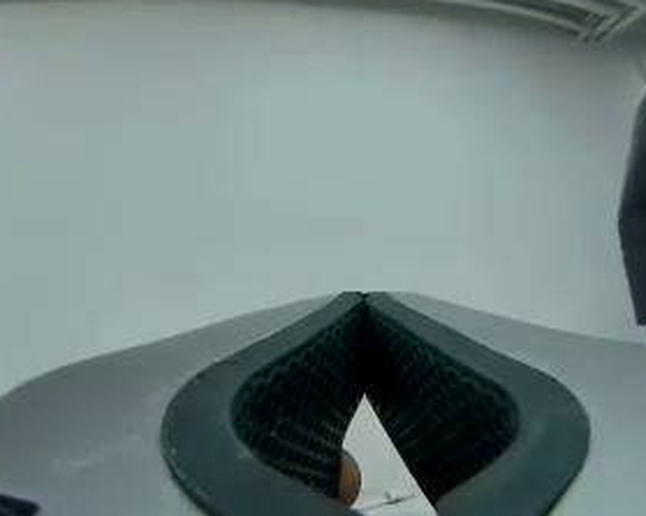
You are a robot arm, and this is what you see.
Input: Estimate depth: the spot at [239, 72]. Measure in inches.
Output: ~55.8 inches
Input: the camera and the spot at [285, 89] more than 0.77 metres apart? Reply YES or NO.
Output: YES
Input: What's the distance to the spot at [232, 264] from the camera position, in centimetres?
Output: ~136.1 centimetres
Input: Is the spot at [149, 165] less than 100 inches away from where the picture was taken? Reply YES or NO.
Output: YES
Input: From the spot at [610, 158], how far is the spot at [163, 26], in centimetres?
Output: ~278.4 centimetres
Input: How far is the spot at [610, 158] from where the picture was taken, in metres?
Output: ~1.806 metres
